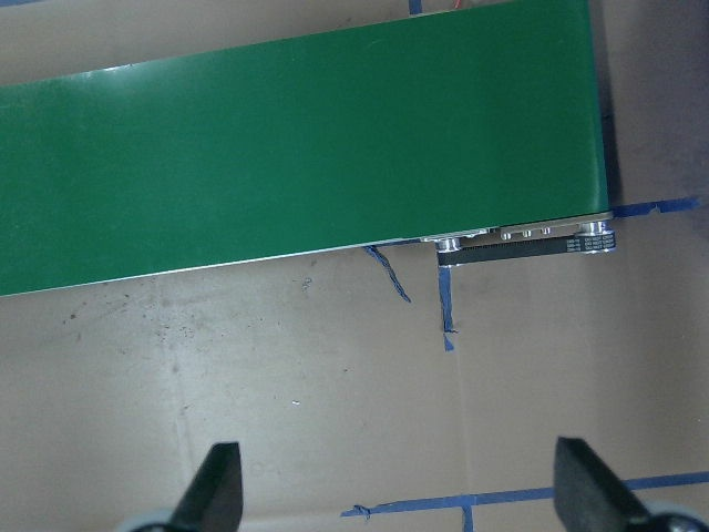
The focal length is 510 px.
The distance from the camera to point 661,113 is 0.417 metres.
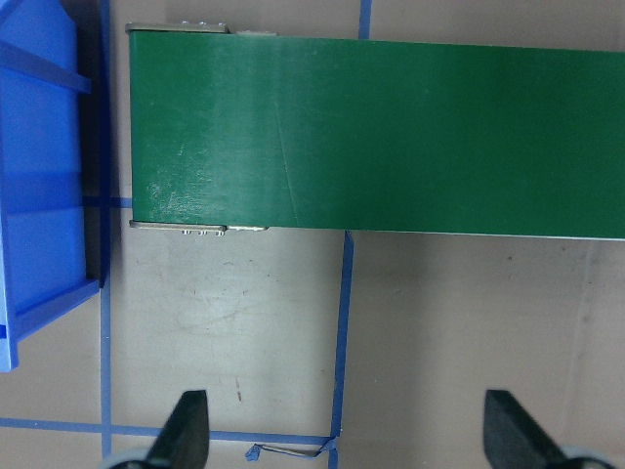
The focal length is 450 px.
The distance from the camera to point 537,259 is 0.441 metres.
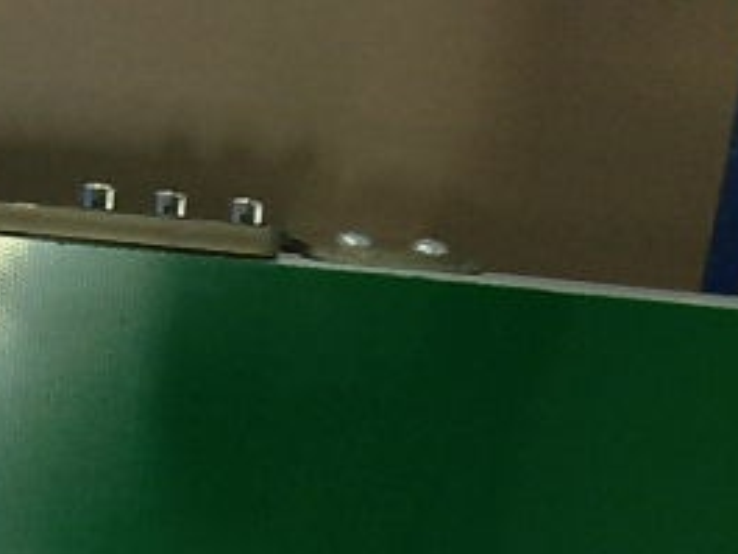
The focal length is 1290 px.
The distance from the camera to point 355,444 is 0.226 metres.
